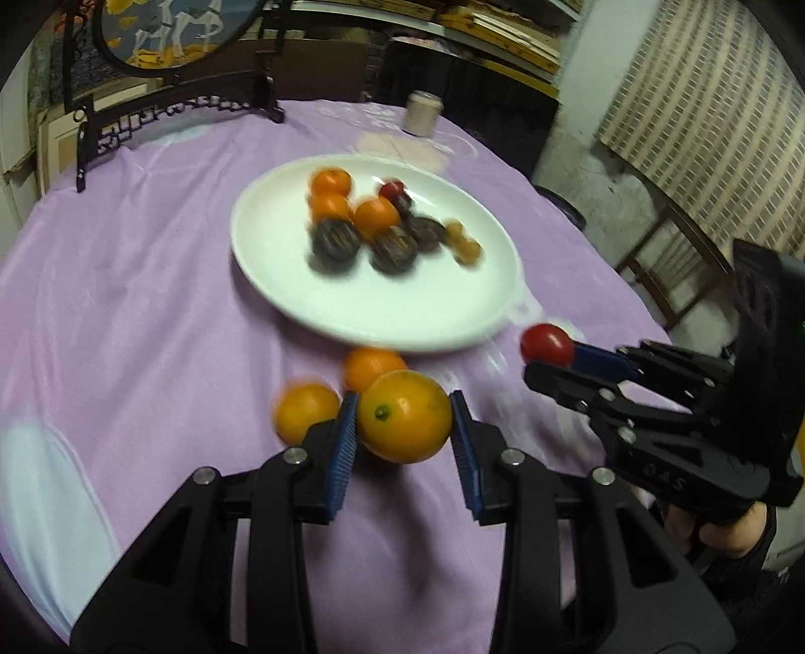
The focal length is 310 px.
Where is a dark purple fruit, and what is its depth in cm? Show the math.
Pixel: (392, 248)
Edge pixels: (372, 251), (417, 251)
Size in pixels = 417 − 372 = 45 px
Physical size ≈ 3.7 cm
Depth = focal length × physical size ÷ size in pixels = 310 × 3.7 ÷ 45 = 25.5 cm
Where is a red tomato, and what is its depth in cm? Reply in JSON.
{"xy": [543, 341], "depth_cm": 15.5}
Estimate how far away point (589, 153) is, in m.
1.236
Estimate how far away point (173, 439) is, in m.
0.130
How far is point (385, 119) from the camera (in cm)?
57.0
